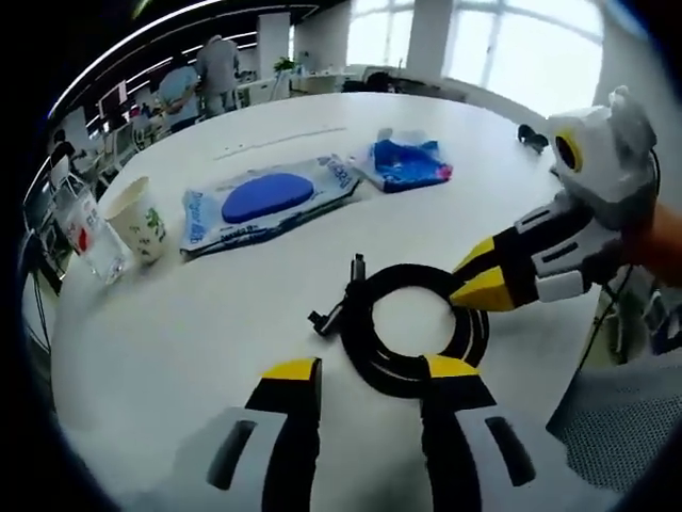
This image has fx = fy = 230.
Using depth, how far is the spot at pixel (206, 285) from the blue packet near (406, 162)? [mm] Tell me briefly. approx 293 millimeters
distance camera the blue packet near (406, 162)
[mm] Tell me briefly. Somewhere near 298 millimeters.
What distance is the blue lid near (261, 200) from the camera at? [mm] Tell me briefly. Roughly 226 millimeters.
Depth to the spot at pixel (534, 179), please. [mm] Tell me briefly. Roughly 394 millimeters.
